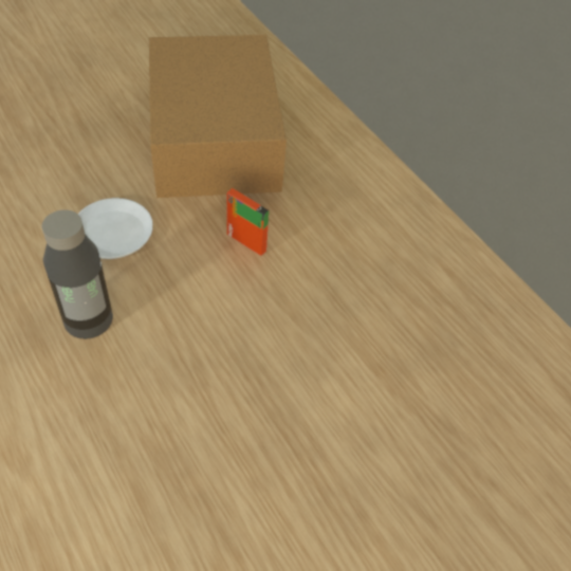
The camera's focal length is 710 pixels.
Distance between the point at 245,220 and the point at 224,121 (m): 0.109 m
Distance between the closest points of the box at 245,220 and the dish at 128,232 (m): 0.072 m
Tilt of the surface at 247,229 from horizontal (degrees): 90 degrees
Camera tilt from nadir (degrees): 38 degrees
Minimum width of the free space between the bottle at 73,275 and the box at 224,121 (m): 0.137 m
